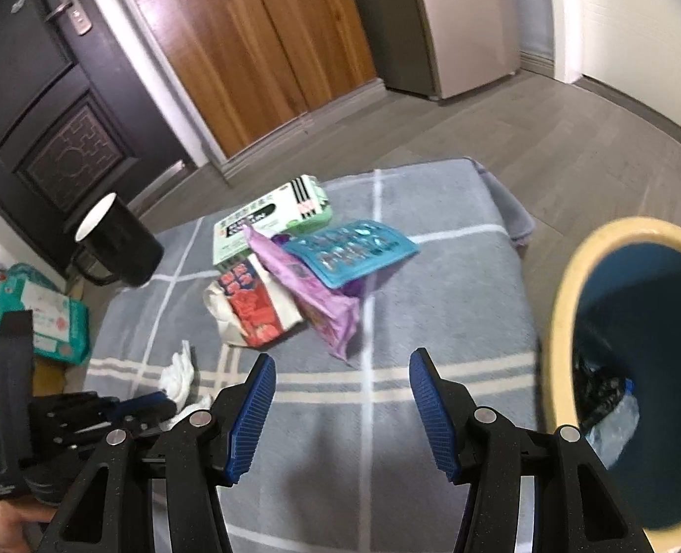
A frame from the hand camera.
[request] the depth at the bin near column 561, row 303? Answer in millimetres. No need to be exact. Format: JSON
[reply] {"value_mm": 150}
[request] For my depth test, please say which of the surface at column 335, row 107 and the blue blister pack near column 354, row 251 is the farther object. Format: JSON
[reply] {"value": "surface at column 335, row 107"}
[request] How far is the surface at column 318, row 532 from where the picture was taken? Answer in millimetres. No need to be exact. Format: JSON
[reply] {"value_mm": 143}
[request] How much distance separates the camera from the surface at column 173, row 391? Answer in millimetres. No need to be exact. Format: JSON
[reply] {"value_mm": 233}
[request] Say how far the surface at column 255, row 388 is from the blue blister pack near column 354, row 251. Answer in millimetres. No need to be exact. Format: JSON
[reply] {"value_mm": 153}
